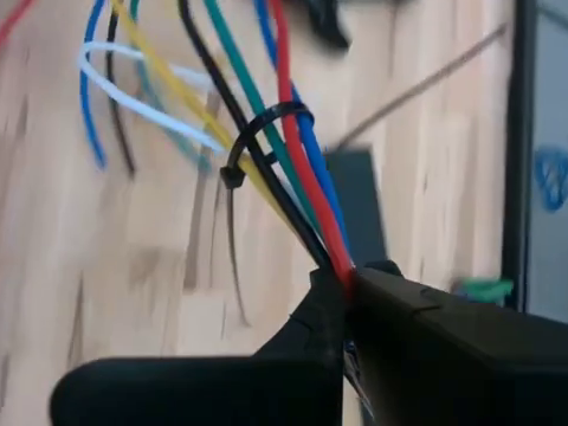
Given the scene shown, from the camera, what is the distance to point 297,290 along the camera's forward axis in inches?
13.14

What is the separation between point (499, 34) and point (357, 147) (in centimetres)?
26.9

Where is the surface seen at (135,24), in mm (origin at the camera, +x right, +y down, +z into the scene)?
(-113, -144, 298)

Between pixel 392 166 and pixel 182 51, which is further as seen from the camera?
pixel 392 166

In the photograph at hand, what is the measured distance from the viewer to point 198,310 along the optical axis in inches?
11.89

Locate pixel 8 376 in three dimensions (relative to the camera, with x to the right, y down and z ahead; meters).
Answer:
(-0.177, 0.106, 0.256)

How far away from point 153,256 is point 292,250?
0.114 m

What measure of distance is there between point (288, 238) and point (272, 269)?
0.030 metres

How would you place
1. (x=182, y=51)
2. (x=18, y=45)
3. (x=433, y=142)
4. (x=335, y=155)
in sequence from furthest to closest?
(x=433, y=142) > (x=335, y=155) > (x=182, y=51) > (x=18, y=45)

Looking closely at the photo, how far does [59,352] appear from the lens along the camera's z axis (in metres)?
0.267

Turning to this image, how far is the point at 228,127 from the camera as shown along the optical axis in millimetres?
320

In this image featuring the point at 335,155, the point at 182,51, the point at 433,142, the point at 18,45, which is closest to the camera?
the point at 18,45

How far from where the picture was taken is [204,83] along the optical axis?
1.034 ft

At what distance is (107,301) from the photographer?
27.9 cm

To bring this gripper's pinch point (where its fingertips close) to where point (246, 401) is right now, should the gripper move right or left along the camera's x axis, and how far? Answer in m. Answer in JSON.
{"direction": "left", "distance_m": 0.021}

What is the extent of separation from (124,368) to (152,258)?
0.885 feet

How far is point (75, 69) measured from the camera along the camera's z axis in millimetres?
281

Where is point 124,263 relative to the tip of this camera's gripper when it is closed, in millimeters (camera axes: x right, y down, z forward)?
(-133, 18, 177)

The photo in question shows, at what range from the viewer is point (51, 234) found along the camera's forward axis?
0.270 m

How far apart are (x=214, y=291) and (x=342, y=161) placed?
163 millimetres

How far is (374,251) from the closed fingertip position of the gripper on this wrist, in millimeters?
264

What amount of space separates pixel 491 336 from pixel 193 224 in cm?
27.5

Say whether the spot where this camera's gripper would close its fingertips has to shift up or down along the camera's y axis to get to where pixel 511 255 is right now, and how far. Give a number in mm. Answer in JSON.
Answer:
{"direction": "down", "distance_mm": 30}

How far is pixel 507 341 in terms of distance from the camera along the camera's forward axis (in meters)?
0.046

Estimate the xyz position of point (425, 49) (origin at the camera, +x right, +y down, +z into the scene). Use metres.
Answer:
(0.154, -0.179, 0.408)

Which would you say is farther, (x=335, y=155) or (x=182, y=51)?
(x=335, y=155)
